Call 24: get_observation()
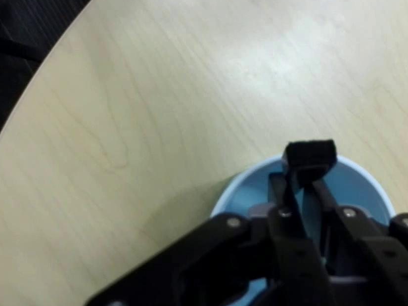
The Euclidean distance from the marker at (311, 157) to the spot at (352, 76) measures eighteen centimetres.
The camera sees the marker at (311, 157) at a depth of fourteen centimetres.
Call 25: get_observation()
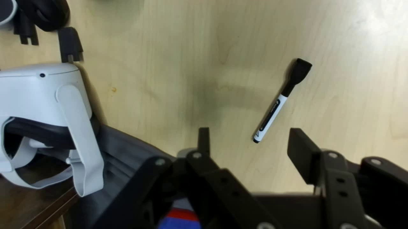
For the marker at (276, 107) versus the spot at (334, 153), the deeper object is the marker at (276, 107).
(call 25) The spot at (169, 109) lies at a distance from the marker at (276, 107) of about sixteen centimetres.
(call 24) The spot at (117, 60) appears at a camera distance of twenty-eight centimetres.
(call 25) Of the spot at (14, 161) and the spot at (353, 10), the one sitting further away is the spot at (14, 161).
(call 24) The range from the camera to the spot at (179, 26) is twenty-eight centimetres.
